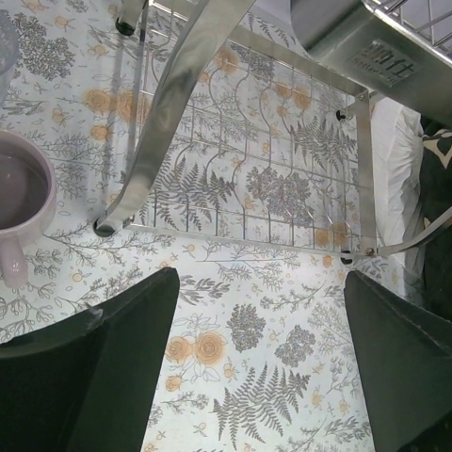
> What's the spacing between the jaw tips and the lilac mug in centimetres?
33.6
> Does the chrome rail near column 214, row 19 lie on the left-hand or right-hand side of the gripper?
left
> Ignoring left-right and up-down, how far ahead of the fingers along the approach axis is the chrome rail near column 214, row 19 in centimetres?
11.2
